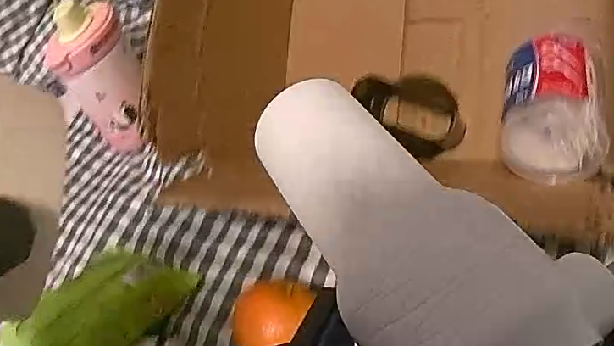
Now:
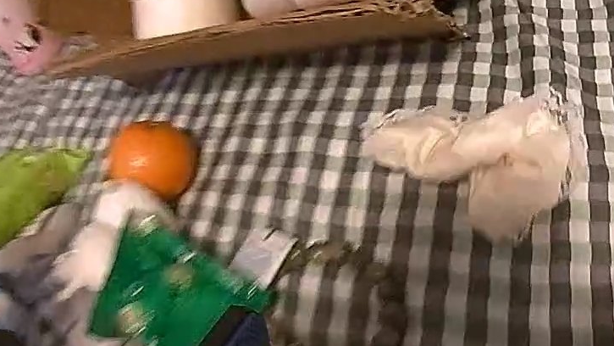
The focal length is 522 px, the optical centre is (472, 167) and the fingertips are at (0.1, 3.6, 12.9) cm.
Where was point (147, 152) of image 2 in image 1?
[282, 320]
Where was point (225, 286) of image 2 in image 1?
out of view
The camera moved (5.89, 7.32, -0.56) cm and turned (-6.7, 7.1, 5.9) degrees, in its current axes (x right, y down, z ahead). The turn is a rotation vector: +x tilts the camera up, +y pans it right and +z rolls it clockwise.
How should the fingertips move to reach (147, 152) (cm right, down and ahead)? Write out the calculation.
In image 1: (282, 320)
Lens distortion: too large to triangulate
Depth by eye ≈ 25.6 cm
Right of the camera ≈ -18.5 cm
Down from the camera ≈ -0.8 cm
From the fingertips = (right, down, depth) - fingertips = (-18.5, -0.8, 25.6) - (0.1, 3.6, 12.9) = (-18.6, -4.4, 12.7) cm
Between the fingers? no
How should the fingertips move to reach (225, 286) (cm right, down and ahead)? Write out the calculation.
In image 1: out of view, so can't triangulate
Depth by eye ≈ 21.5 cm
Right of the camera ≈ -11.3 cm
Down from the camera ≈ 5.4 cm
From the fingertips = (right, down, depth) - fingertips = (-11.3, 5.4, 21.5) - (0.1, 3.6, 12.9) = (-11.4, 1.8, 8.6) cm
Between the fingers? no
